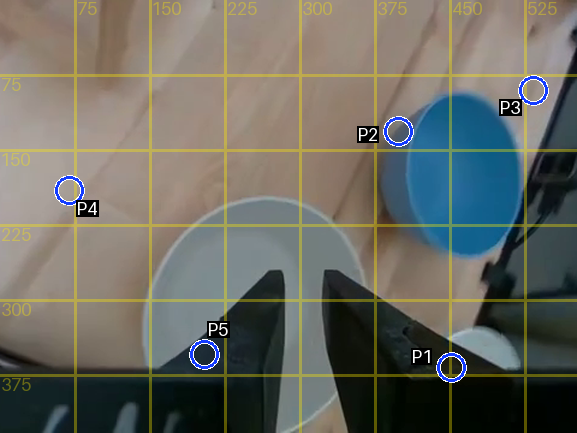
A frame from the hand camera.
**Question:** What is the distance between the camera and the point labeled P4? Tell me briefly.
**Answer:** The point labeled P4 sits about 10.3 inches away.

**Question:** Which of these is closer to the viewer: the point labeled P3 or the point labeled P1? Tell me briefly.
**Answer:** The point labeled P1, it seems.

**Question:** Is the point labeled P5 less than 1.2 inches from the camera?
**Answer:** No.

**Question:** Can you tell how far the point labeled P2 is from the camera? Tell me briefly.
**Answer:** 14.3 inches, roughly.

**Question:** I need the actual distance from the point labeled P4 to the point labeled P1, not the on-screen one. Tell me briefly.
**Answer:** Somewhere around 10.7 inches.

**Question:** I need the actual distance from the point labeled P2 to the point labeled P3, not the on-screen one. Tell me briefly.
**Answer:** approx 11.1 inches

